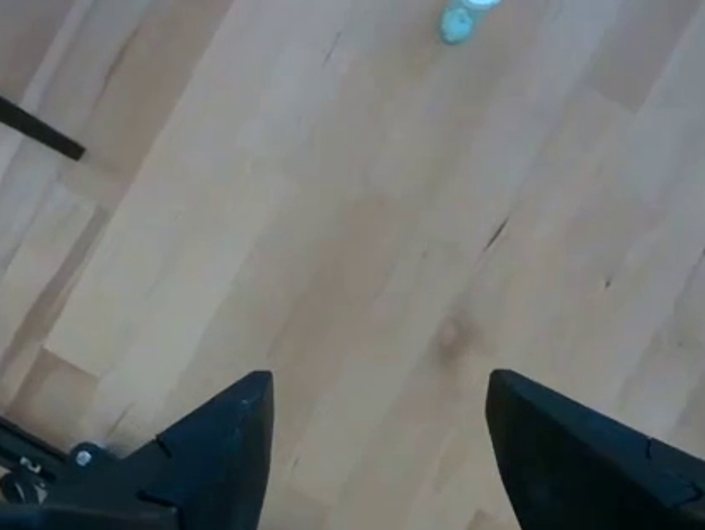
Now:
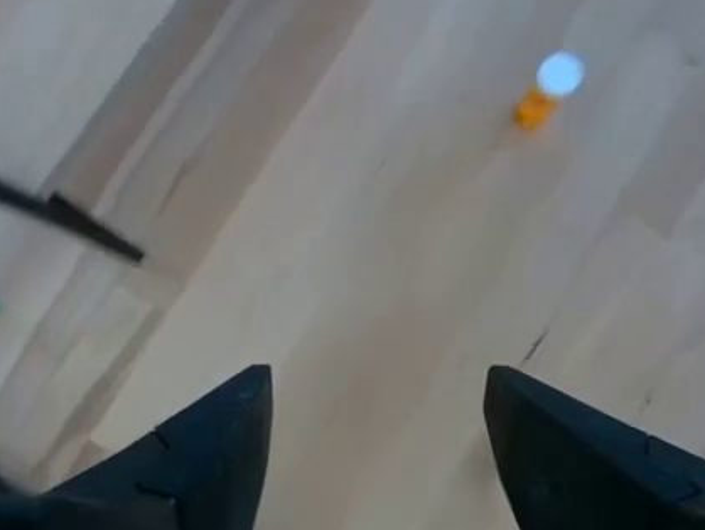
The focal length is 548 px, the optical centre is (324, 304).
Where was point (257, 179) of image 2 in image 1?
[201, 61]
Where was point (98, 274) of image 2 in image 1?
[35, 172]
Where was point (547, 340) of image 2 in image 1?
[508, 228]
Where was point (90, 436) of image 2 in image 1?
[43, 343]
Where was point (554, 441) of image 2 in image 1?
on the gripper
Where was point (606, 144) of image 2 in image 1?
[574, 14]
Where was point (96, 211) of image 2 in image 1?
[26, 102]
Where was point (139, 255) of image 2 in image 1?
[78, 152]
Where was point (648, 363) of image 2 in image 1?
[610, 245]
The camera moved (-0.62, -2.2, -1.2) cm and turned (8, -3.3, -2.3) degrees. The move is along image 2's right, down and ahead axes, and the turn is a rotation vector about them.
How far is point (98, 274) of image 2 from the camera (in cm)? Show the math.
Same point in image 1: (35, 172)
Lens distortion: small
With the camera's turn undone = (35, 172) rotated by (-8, 3.3, 2.3) degrees = (84, 243)
Disparity in y = 243 − 274 = -31 px
Pixels from centre = 243 − 304 = -61 px
Depth = (focal length × move down − pixels from centre × move ahead) / disparity = (548 × (-2.2) − (-61) × (-1.2)) / (-31) = (-1205.6 − 73.2) / (-31) = -1278.8 / (-31) = 41.3 cm
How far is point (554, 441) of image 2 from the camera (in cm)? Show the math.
Same point in image 1: it moves with the camera, so can't triangulate
Depth ≈ 7.9 cm
